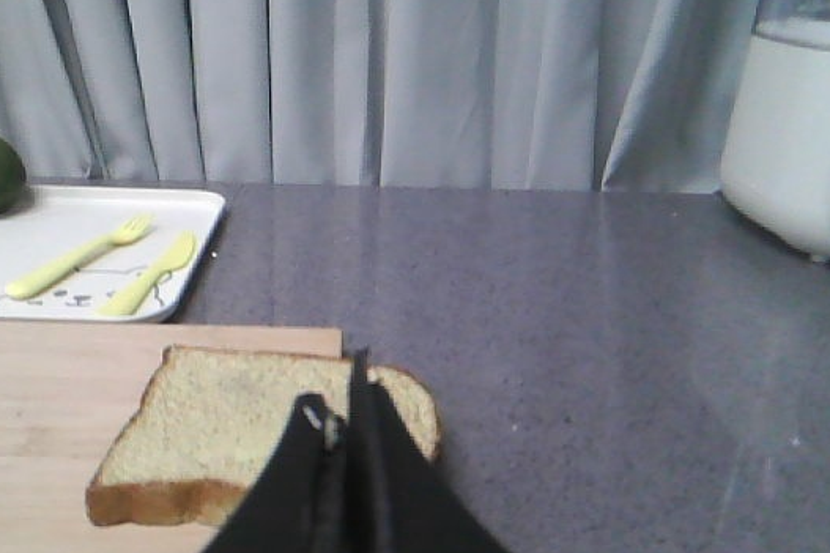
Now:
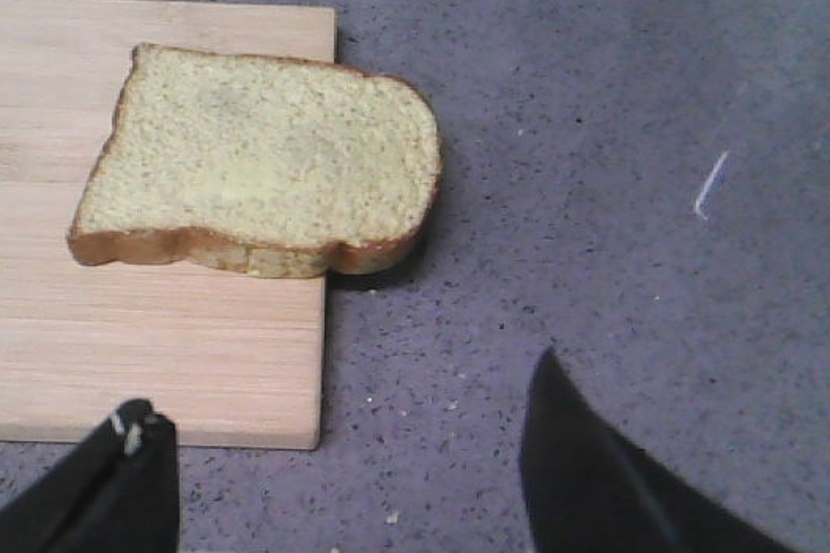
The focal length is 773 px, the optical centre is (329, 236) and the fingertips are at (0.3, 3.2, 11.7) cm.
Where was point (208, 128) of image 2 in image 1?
[227, 404]
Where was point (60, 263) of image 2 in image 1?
[73, 524]
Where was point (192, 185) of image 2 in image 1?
[208, 446]
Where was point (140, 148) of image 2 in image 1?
[164, 419]
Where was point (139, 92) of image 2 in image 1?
[167, 378]
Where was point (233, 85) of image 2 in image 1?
[251, 373]
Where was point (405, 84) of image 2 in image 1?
[404, 372]
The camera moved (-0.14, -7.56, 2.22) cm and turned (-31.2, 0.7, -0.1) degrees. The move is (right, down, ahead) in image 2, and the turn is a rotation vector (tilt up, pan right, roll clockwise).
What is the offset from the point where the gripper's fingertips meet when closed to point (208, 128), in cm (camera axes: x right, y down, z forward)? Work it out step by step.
Same point in image 1: (227, 404)
Lens distortion: small
With the camera's turn undone = (227, 404) rotated by (31.2, -0.7, 0.1) degrees = (214, -30)
Shift in y = -30 - 128 = -158 px
Pixels from centre = -30 - 236 = -266 px
Depth = (focal length × move down - pixels from centre × move ahead) / shift = (773 × (-7.56) - (-266) × 2.22) / (-158) = (-5843.88 - (-590.52)) / (-158) = -5253.36 / (-158) = 33.2 cm
Right of the camera = (x - centre x) × depth / focal length = (208 - 329) × 33.2 / 773 = -5.2 cm
Down from the camera = (y - centre y) × depth / focal length = (128 - 236) × 33.2 / 773 = -4.6 cm
From the fingertips = (right, down, depth) - fingertips = (-5.2, -4.6, 33.2) - (0.3, 3.2, 11.7) = (-5.5, -7.8, 21.5) cm
Would the fingertips close on that exact spot? no
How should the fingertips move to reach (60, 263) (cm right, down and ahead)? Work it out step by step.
Same point in image 1: (73, 524)
Lens distortion: small
With the camera's turn undone = (73, 524) rotated by (31.2, -0.7, 0.1) degrees = (74, 89)
Shift in y = 89 - 263 = -174 px
Pixels from centre = 89 - 236 = -147 px
Depth = (focal length × move down - pixels from centre × move ahead) / shift = (773 × (-7.56) - (-147) × 2.22) / (-174) = (-5843.88 - (-326.34)) / (-174) = -5517.54 / (-174) = 31.7 cm
Right of the camera = (x - centre x) × depth / focal length = (60 - 329) × 31.7 / 773 = -11.0 cm
Down from the camera = (y - centre y) × depth / focal length = (263 - 236) × 31.7 / 773 = 1.1 cm
From the fingertips = (right, down, depth) - fingertips = (-11.0, 1.1, 31.7) - (0.3, 3.2, 11.7) = (-11.3, -2.1, 20.0) cm
Would the fingertips close on that exact spot? no
